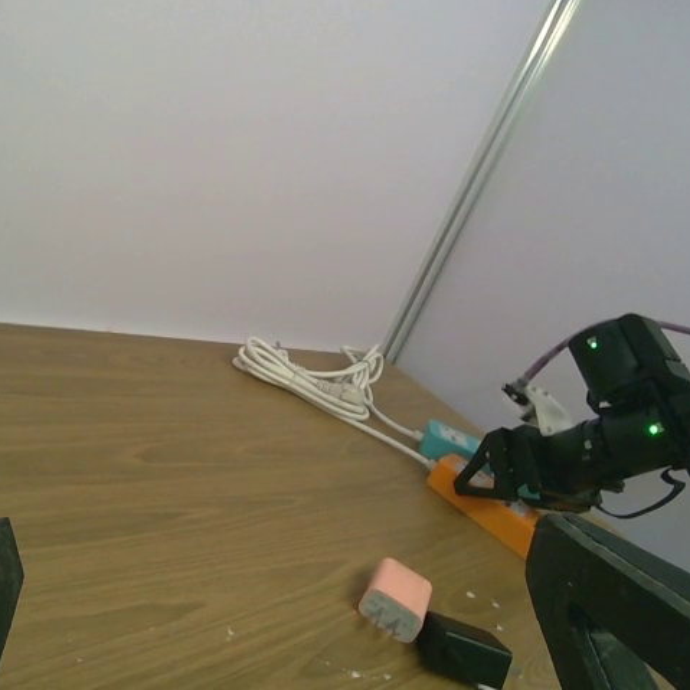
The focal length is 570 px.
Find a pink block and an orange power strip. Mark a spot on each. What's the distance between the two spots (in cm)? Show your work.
Pink block: at (396, 597), depth ≈ 38.2 cm
Orange power strip: at (509, 523), depth ≈ 55.9 cm
Difference across the image ≈ 15.2 cm
Depth difference = 55.9 - 38.2 = 17.7 cm
Total distance = √(difference across the image² + depth difference²) = √(15.2² + 17.7²) = 23.3 cm
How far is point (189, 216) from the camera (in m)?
0.67
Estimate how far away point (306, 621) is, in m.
0.37
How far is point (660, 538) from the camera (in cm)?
68.7
